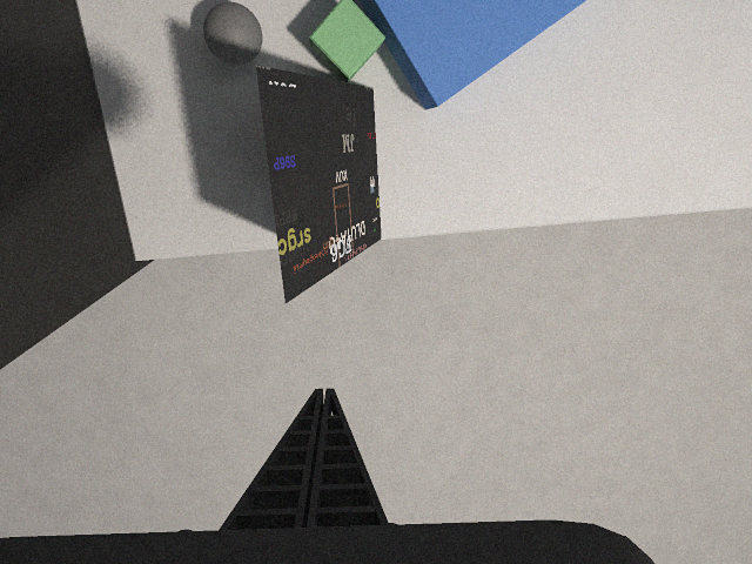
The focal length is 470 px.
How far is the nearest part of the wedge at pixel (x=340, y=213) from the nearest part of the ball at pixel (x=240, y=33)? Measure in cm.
3.0

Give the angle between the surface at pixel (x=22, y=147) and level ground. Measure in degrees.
90

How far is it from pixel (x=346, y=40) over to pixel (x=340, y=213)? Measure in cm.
12.8

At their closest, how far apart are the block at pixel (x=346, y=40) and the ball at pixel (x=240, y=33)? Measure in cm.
3.6

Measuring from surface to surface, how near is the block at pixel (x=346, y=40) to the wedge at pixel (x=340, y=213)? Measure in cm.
0.4

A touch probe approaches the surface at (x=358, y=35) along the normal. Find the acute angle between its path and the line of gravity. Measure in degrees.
0

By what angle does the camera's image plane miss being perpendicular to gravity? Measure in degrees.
18

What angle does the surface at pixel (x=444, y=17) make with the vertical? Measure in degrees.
90

